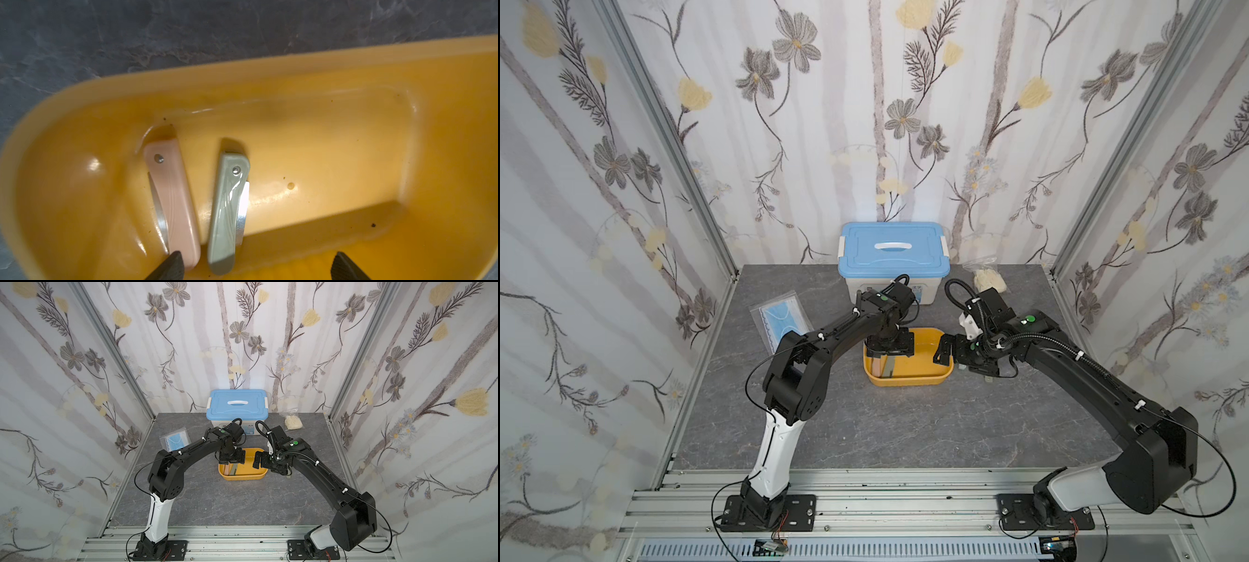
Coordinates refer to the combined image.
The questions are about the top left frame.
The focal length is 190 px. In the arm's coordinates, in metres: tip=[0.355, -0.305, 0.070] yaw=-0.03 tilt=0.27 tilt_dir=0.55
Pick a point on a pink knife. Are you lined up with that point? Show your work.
Pink knife: pixel (172, 199)
Going straight down, the gripper lands at: (241, 210)
Offset right in the image ≈ -0.045 m
Offset up in the image ≈ 0.015 m
Image right, in the arm's axes = (cos(yaw), sin(yaw)) = (cos(-0.03), sin(-0.03)) = (1.000, -0.030)
Image up, in the arm's axes = (-sin(yaw), cos(yaw)) = (0.030, 1.000)
Move = offset right × image right + offset up × image up = -0.045 × (1.000, -0.030) + 0.015 × (0.030, 1.000) = (-0.045, 0.016) m
Goal = tip + move = (0.355, -0.305) + (-0.045, 0.016) = (0.310, -0.289) m
Length of the move = √((-0.045)² + 0.016²) = 0.048 m
Lined up (within 0.02 m)? 0.048 ≥ 0.02, so no
